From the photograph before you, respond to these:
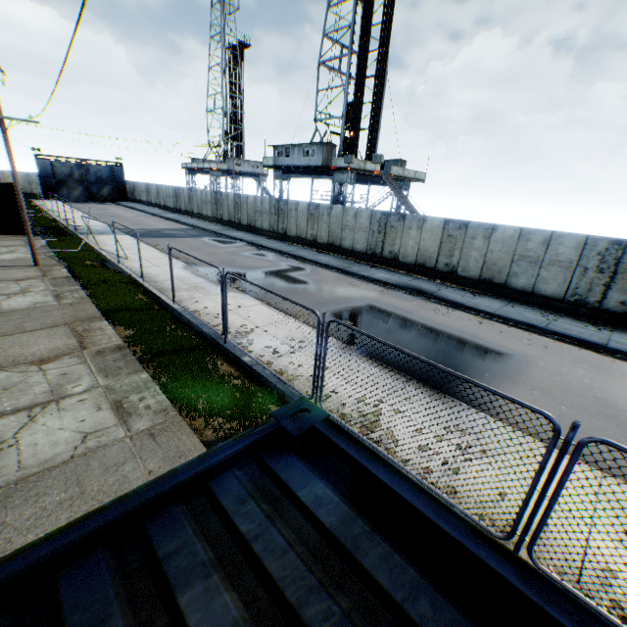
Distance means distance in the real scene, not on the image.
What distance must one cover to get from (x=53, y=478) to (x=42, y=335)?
5679 mm

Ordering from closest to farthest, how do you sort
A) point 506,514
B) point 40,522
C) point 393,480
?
point 393,480 < point 40,522 < point 506,514

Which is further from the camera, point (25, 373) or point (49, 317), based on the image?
point (49, 317)

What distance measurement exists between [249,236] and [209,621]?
28.7 metres

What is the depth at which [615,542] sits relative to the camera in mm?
4430

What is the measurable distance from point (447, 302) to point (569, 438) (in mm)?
12085

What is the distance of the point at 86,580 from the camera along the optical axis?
45.2 inches

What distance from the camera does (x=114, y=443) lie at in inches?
212

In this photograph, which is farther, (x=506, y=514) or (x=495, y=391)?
(x=506, y=514)

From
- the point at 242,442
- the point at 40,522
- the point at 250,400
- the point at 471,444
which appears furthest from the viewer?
the point at 250,400

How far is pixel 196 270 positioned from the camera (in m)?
16.1

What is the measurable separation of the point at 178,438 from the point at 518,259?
16.0 metres

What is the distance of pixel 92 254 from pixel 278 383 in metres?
16.6

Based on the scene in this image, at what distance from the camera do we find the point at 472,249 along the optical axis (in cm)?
1630

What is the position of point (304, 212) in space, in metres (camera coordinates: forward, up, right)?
(24.73, 8.00, -0.73)

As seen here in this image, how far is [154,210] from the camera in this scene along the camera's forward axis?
4403cm

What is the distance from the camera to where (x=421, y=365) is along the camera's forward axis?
9.09 metres

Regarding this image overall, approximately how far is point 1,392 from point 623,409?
46.6 feet

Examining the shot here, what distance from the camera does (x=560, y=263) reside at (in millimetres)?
13789

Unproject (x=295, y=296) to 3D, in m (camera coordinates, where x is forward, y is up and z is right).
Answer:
(14.10, 0.77, -0.82)

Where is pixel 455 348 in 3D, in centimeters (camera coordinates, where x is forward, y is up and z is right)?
(1035, -115, 467)

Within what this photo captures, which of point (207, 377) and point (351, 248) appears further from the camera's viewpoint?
point (351, 248)

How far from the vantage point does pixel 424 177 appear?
35.2 metres
